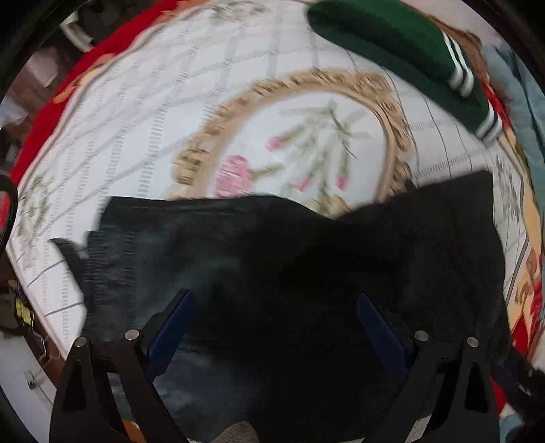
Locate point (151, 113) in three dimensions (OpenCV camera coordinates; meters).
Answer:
(-0.151, -0.142, 0.201)

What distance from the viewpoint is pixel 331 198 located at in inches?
7.41

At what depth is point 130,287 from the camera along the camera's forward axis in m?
0.143

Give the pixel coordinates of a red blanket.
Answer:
(51, 109)

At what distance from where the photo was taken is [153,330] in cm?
6.9

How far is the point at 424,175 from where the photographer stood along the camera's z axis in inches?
7.38

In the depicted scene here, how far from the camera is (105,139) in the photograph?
0.198 meters

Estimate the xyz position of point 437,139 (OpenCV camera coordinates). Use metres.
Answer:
(0.222, -0.118, 0.195)

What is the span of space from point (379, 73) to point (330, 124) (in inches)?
6.12

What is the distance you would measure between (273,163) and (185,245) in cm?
10.8

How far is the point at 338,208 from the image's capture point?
187mm

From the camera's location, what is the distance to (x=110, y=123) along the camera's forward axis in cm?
20.3

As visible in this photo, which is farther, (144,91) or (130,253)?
(144,91)

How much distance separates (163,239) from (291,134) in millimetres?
154

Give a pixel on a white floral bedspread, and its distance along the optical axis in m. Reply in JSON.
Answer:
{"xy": [164, 112], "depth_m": 0.200}

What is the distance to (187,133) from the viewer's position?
19.4 cm

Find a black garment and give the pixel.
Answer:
(293, 259)

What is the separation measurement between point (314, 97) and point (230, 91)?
9.7cm
